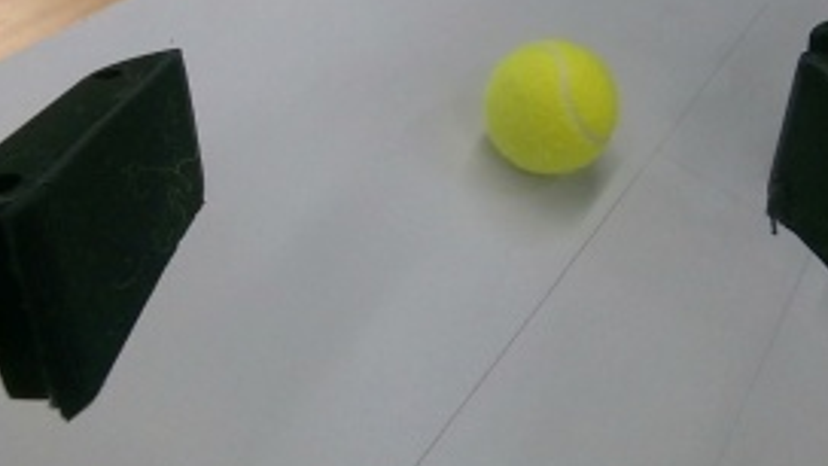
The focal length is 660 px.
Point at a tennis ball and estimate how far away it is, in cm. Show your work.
Position in the image: (549, 92)
Endpoints: (485, 106), (616, 106)
Span in pixels = 616 − 485 = 131 px
True span ≈ 6.2 cm
Depth = focal length × true span / span in pixels = 660 × 6.2 / 131 = 31.2 cm
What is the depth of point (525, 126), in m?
0.308
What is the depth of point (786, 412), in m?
0.279
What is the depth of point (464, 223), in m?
0.320
